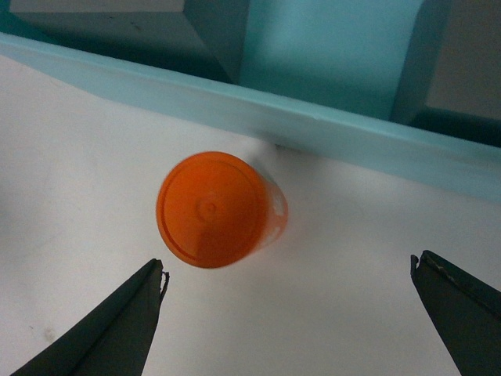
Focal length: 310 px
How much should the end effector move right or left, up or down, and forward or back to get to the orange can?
0.020 m to the left, 0.001 m up, 0.027 m forward
